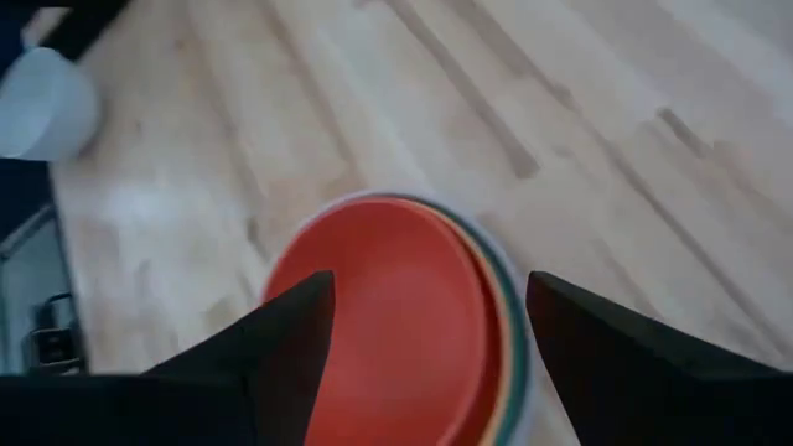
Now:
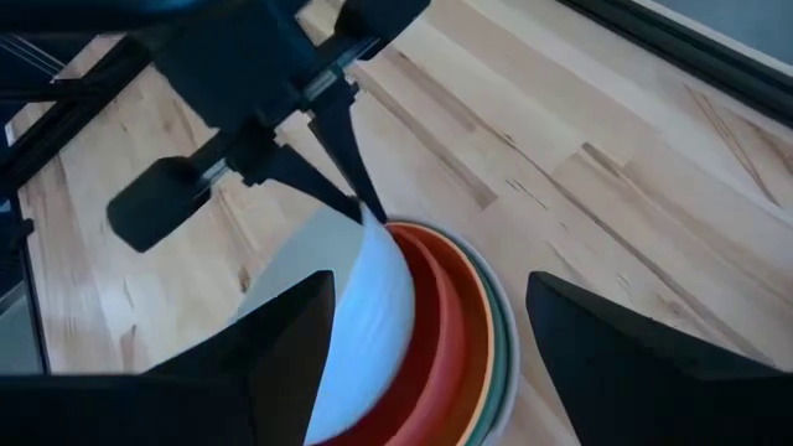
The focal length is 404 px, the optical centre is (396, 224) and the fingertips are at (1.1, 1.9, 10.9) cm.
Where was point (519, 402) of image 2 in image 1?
[537, 411]
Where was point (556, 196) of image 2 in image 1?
[614, 173]
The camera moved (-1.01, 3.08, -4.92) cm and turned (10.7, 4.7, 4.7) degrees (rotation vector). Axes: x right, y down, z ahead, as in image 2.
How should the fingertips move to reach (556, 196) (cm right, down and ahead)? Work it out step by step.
In image 1: (614, 173)
Lens distortion: small
Without the rotation = (614, 173) rotated by (-10.7, -4.7, -4.7) degrees = (569, 234)
Disparity in y = 234 - 196 = 38 px
Pixels from centre = 234 - 224 = 10 px
Depth = (focal length · move down - pixels from centre · move ahead) / disparity = (404 · 3.08 - 10 · (-4.92)) / 38 = (1244.32 - (-49.2)) / 38 = 1293.52 / 38 = 34.0 cm
Right of the camera ≈ 13.6 cm
Down from the camera ≈ -2.4 cm
From the fingertips = (right, down, depth) - fingertips = (13.6, -2.4, 34.0) - (1.1, 1.9, 10.9) = (12.5, -4.3, 23.1) cm
Is that point where the fingertips would close? no
